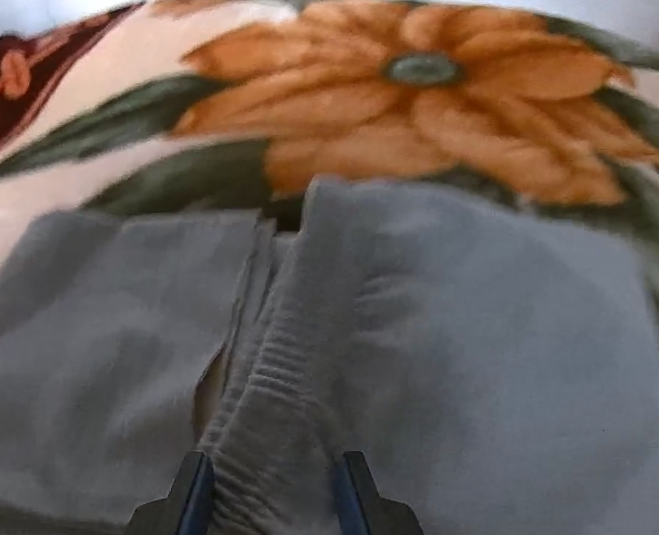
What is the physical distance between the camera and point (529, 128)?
344 millimetres

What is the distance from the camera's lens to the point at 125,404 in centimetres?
15.1

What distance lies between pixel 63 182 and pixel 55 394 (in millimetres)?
211

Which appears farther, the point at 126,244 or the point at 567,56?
the point at 567,56

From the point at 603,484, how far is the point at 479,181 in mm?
185

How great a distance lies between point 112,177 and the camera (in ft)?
0.96

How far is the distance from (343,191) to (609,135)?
32.7 cm

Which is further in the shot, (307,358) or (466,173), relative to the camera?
(466,173)

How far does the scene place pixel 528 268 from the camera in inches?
6.36

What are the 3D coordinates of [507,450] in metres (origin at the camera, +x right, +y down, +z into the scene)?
(0.055, 0.053, 0.122)

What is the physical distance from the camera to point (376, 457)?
0.397 ft

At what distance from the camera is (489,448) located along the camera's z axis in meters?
0.12

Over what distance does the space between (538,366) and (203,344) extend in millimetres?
122

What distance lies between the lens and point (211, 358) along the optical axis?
160mm

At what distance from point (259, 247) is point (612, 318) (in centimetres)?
15.0

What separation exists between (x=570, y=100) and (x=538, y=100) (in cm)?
3.9

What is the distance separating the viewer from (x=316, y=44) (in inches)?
18.16

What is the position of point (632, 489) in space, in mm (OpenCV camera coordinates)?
(105, 67, 115)

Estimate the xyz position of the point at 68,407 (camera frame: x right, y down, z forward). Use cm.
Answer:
(-10.0, 5.1, 14.8)

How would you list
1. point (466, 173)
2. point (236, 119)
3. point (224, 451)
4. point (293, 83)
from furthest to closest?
point (293, 83)
point (236, 119)
point (466, 173)
point (224, 451)

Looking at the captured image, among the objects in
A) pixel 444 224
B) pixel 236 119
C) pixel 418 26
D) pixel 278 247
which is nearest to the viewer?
pixel 444 224

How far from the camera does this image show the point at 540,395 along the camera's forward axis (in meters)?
0.13

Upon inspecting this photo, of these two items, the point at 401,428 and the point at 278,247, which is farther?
the point at 278,247
